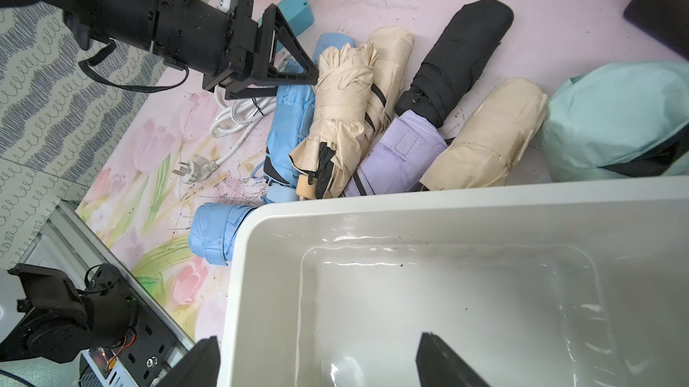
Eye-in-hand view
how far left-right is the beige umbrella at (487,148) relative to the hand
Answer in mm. Should be 161 mm to the right.
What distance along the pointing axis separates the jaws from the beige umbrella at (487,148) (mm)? Around 180 mm forward.
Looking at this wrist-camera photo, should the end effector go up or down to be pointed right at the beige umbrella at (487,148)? It's up.
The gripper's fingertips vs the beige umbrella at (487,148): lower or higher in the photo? In the photo, the gripper's fingertips appear lower than the beige umbrella at (487,148).
